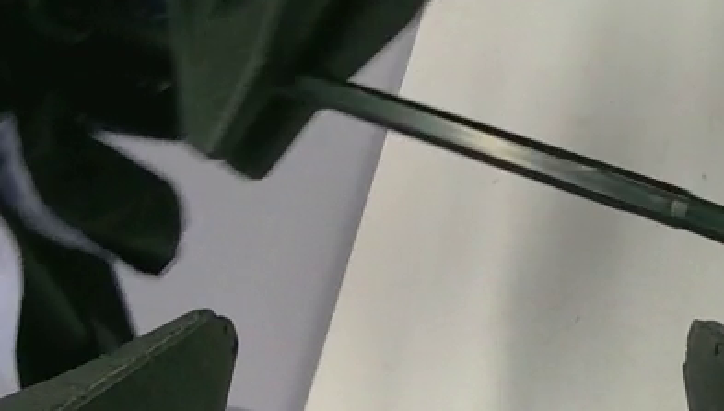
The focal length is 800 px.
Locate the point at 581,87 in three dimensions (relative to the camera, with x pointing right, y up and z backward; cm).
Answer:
(19.0, 10.2, -67.2)

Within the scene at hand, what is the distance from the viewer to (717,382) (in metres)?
0.118

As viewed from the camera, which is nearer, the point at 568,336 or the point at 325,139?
the point at 568,336

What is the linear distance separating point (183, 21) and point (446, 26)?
2.277ft

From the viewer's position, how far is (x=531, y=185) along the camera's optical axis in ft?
2.151

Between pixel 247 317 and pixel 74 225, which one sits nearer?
pixel 74 225

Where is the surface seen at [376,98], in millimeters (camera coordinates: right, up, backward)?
(5, 27, -205)

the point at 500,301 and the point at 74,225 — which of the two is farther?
the point at 500,301

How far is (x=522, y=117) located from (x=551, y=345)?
236 millimetres

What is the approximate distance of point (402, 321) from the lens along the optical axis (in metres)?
0.687

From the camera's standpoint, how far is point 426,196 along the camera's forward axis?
29.60 inches

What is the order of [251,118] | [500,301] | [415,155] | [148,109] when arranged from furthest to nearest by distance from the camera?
[415,155] > [500,301] > [148,109] > [251,118]

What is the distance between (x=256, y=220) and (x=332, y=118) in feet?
0.464

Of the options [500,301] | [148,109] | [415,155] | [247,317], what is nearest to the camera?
[148,109]

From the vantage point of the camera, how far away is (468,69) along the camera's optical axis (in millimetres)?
808

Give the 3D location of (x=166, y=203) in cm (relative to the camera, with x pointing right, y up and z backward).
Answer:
(-7.1, 0.0, -30.9)

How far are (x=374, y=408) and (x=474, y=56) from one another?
370mm

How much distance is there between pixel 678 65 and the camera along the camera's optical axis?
0.603 metres

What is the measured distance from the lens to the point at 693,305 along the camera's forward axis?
48.6cm

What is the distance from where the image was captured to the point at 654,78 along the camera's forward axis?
2.013 ft

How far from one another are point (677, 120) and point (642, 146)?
1.27 inches

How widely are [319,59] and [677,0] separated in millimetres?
521

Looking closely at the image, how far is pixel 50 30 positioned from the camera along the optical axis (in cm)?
27.3
